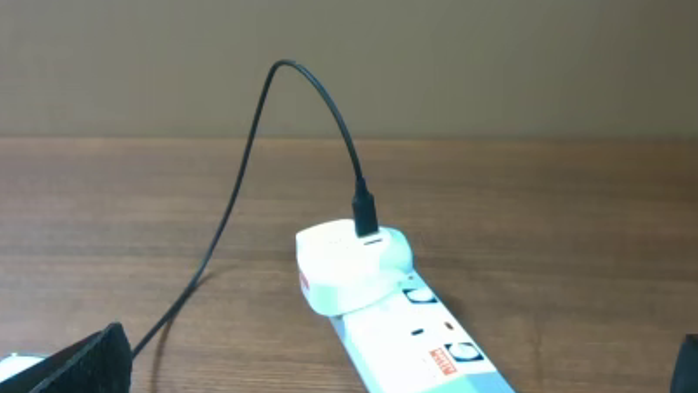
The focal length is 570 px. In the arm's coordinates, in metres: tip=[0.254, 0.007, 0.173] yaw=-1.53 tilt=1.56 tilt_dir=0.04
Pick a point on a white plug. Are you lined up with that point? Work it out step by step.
White plug: pixel (355, 268)
Where the gripper would land, going straight down: below the image
Error right in the image ~ -0.030 m
Error up in the image ~ 0.205 m
Image right, in the arm's axes = (cos(yaw), sin(yaw)) = (cos(-1.53), sin(-1.53)) = (0.041, -0.999)
Image up, in the arm's axes = (-sin(yaw), cos(yaw)) = (0.999, 0.041)
Move = error right * image right + error up * image up = -0.030 * (0.041, -0.999) + 0.205 * (0.999, 0.041) = (0.204, 0.038) m
New position = tip + move = (0.254, 0.007) + (0.204, 0.038) = (0.458, 0.045) m
Distance to move = sqrt(0.204**2 + 0.038**2) = 0.208 m
Lined up (within 0.02 m)? 0.208 >= 0.02, so no
